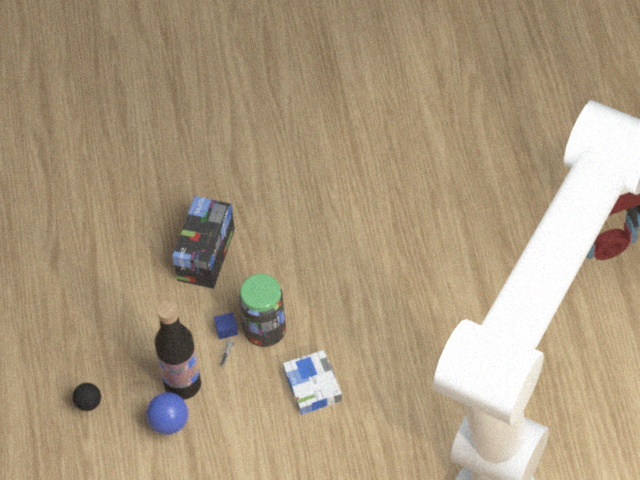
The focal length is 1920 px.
The estimated depth of the block located at column 226, row 325 from the camera is 310 cm.
The scene depth at the box located at column 204, row 242 is 313 cm.
The real-world distance between the box located at column 204, row 242 and the point at column 228, row 223 is approximately 7 cm.
The estimated depth of the ball located at column 86, row 396 from the camera is 302 cm.
